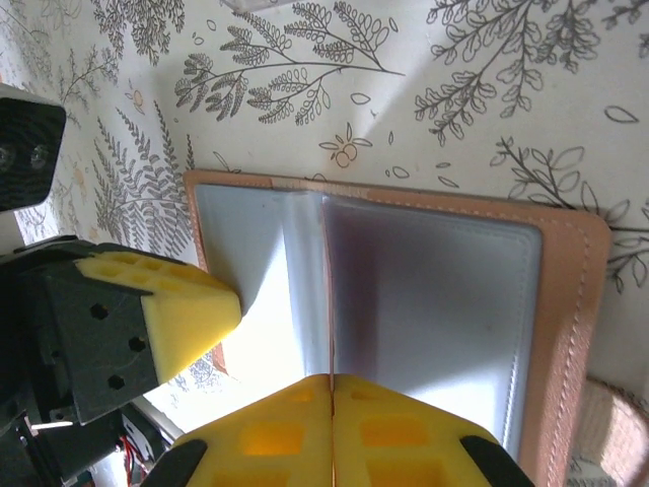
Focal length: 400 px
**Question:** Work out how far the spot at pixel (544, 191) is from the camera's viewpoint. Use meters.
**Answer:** 0.087m

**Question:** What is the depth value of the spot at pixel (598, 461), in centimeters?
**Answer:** 9.7cm

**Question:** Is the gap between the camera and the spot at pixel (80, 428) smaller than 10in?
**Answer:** No

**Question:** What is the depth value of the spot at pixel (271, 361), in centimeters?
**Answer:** 17.6cm

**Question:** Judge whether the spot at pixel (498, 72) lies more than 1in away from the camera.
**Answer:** Yes

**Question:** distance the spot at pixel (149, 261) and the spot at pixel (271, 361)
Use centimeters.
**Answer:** 7.0cm

